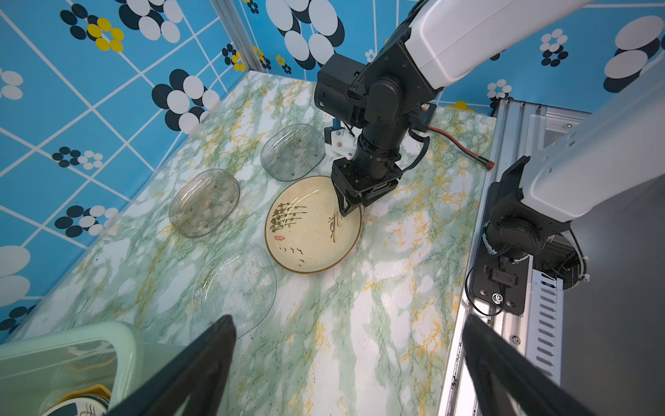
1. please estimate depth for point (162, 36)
55.6 centimeters.
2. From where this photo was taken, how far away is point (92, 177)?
50.7 centimeters.
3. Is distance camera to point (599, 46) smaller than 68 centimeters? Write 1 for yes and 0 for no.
1
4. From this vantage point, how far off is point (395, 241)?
41.0 centimeters.
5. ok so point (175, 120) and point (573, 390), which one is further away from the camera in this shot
Point (175, 120).
